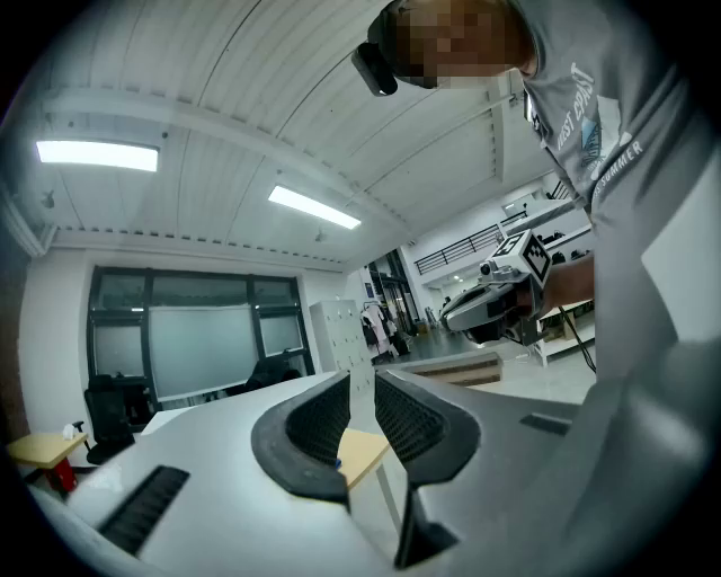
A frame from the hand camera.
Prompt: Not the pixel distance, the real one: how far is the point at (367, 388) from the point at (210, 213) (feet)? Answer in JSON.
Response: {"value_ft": 12.4}

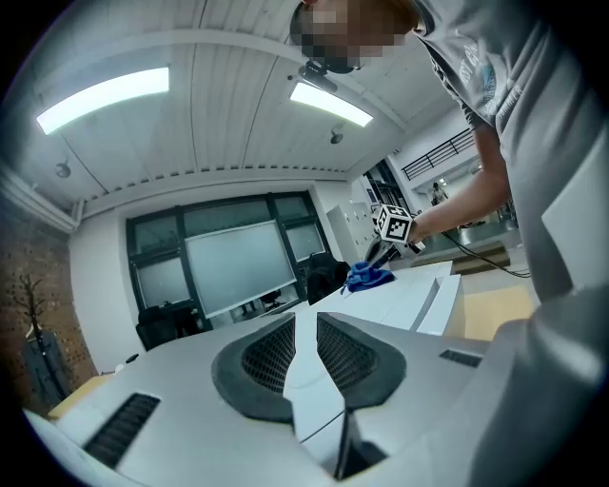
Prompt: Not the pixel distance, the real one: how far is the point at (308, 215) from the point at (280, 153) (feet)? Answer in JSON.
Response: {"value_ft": 4.8}

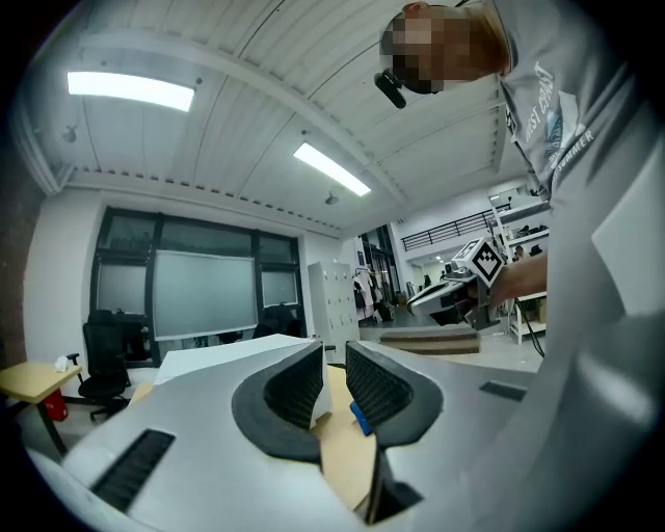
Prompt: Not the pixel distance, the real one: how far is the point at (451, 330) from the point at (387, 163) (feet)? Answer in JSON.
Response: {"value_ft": 9.9}

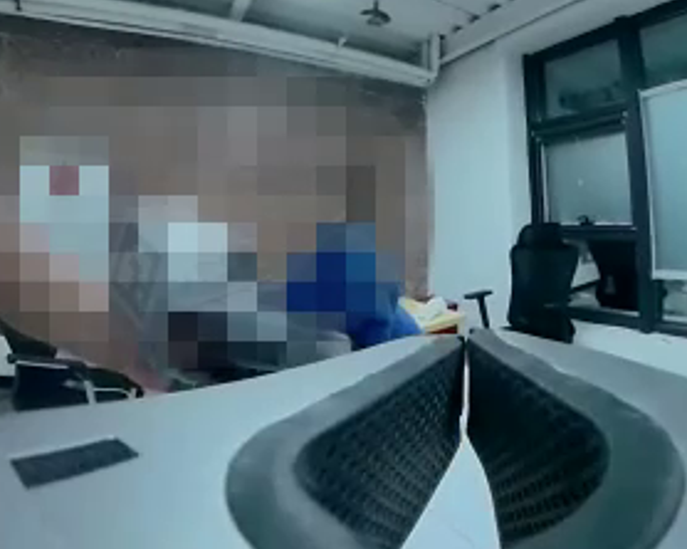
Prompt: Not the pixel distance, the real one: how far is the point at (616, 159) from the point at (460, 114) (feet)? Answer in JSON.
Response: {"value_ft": 4.9}

